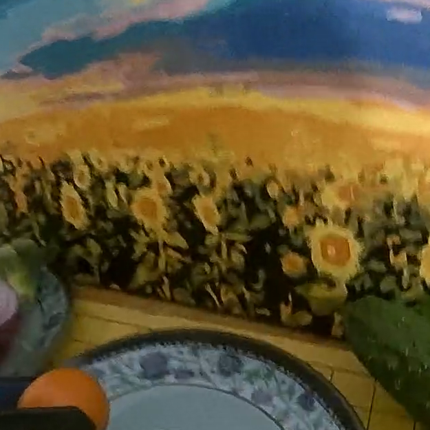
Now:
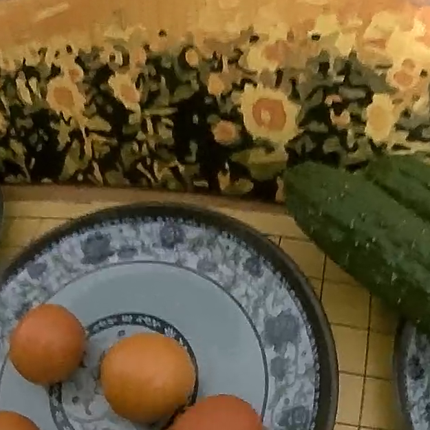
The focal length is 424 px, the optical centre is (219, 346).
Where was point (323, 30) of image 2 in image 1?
[389, 173]
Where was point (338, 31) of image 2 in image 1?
[403, 175]
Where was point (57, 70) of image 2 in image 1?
[147, 181]
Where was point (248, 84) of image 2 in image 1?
[319, 219]
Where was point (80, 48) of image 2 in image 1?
[172, 164]
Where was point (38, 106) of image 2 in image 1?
[122, 212]
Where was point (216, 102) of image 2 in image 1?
[288, 234]
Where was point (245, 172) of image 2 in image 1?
[306, 305]
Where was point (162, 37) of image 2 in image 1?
[248, 165]
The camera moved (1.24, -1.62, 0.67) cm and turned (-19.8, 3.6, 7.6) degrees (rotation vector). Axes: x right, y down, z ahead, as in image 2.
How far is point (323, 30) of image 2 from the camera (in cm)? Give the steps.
In image 1: (389, 173)
Lens distortion: too large to triangulate
Depth ≈ 13.2 cm
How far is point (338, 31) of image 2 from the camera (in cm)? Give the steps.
In image 1: (403, 175)
Lens distortion: too large to triangulate
Depth ≈ 13.0 cm
